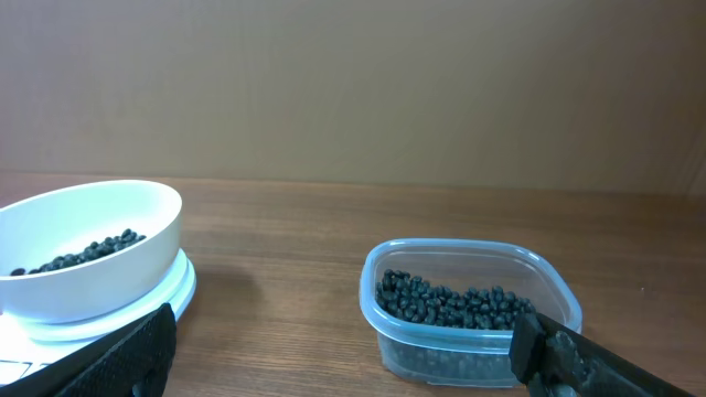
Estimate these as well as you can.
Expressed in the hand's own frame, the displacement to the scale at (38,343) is 251mm left, 154mm down and 137mm forward.
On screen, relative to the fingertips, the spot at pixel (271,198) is higher.
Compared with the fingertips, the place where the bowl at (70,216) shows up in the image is higher.
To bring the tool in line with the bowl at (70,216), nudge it left.
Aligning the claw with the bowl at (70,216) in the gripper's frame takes 290mm left and 98mm down.
